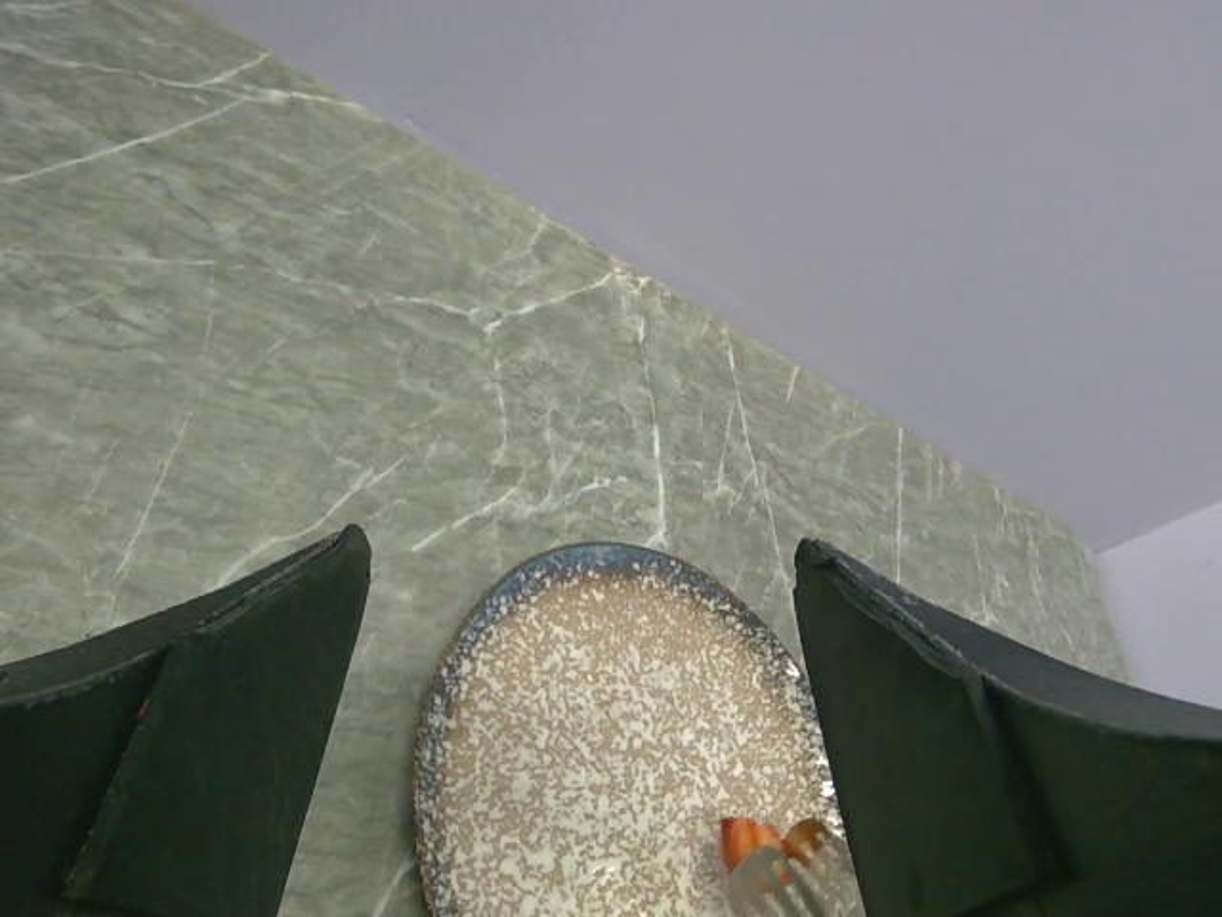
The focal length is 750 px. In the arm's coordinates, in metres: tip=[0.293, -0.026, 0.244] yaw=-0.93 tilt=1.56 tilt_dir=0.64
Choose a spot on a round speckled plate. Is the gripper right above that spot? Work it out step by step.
Round speckled plate: pixel (613, 707)
Spot straight below the gripper: (280, 800)
Offset right in the image ~ 0.155 m
Offset up in the image ~ 0.071 m
Image right, in the arm's axes = (cos(yaw), sin(yaw)) = (cos(-0.93), sin(-0.93)) = (0.598, -0.802)
Image up, in the arm's axes = (-sin(yaw), cos(yaw)) = (0.802, 0.598)
Move = offset right * image right + offset up * image up = 0.155 * (0.598, -0.802) + 0.071 * (0.802, 0.598) = (0.150, -0.082) m
Target = tip + move = (0.293, -0.026) + (0.150, -0.082) = (0.443, -0.108) m
Length of the move = sqrt(0.150**2 + (-0.082)**2) = 0.171 m
Lined up (within 0.02 m)? 0.171 >= 0.02, so no
